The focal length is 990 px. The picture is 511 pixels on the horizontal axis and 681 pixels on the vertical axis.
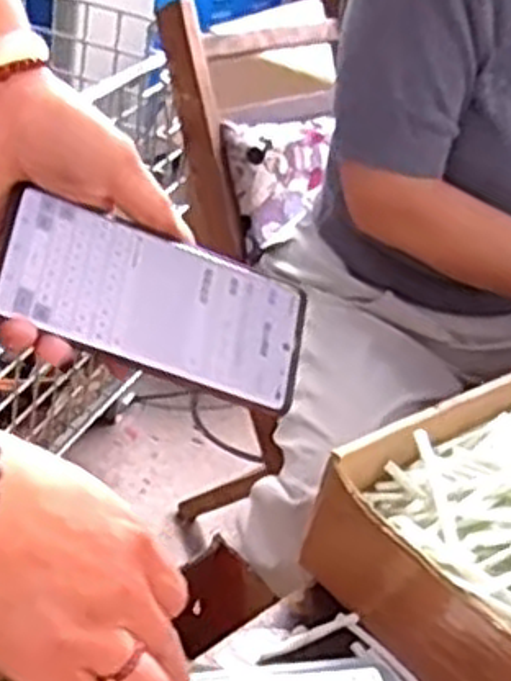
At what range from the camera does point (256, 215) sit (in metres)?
1.187

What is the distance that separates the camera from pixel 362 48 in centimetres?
87.0

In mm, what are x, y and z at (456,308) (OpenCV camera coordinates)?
(197, -29, 1021)

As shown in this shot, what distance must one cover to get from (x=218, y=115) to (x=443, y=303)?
1.167 ft

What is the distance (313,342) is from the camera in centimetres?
97.9

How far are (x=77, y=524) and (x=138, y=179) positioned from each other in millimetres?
200

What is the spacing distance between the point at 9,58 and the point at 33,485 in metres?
0.211

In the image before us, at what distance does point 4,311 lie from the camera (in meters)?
0.454

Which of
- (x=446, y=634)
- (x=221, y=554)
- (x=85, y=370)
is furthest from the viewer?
(x=85, y=370)

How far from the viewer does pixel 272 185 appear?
118.9 cm

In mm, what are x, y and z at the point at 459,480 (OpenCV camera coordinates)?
(117, 82, 585)

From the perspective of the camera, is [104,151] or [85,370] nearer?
[104,151]

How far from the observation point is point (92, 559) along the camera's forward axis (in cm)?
36.1

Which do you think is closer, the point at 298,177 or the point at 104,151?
the point at 104,151

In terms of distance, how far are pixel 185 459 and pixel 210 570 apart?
0.581 metres

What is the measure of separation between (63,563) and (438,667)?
274mm

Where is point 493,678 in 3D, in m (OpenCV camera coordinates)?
(0.122, 0.175, 0.512)

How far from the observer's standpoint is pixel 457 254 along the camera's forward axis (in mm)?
906

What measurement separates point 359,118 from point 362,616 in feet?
1.508

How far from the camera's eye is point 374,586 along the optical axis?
592 millimetres

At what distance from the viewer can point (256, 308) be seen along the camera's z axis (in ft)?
1.712

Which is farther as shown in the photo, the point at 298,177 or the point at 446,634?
the point at 298,177

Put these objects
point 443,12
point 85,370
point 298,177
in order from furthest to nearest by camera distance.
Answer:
1. point 85,370
2. point 298,177
3. point 443,12
